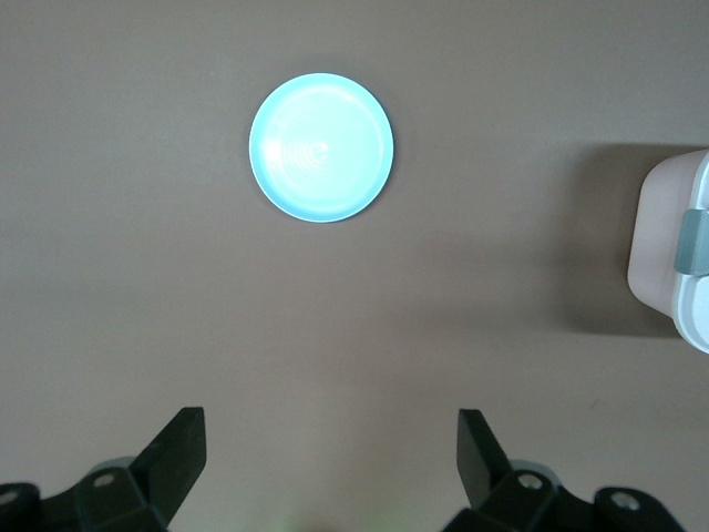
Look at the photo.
Query: Which is nearest the camera out of the white lidded box at x=676, y=248 and the light blue plate at x=320, y=149?
Result: white lidded box
Query: Which is nearest the camera out of the spot at x=19, y=429 and the spot at x=424, y=75?
Result: spot at x=424, y=75
Query: Which is nearest the camera out of the spot at x=503, y=252 and the spot at x=153, y=476?
Result: spot at x=153, y=476
Query: From where this photo was taken, how far away is the spot at x=516, y=197, in millimeters? Just the number.
Result: 570
Query: So how far away from us is the spot at x=690, y=131 in this picture, in millimeters? Just the number.
Result: 547
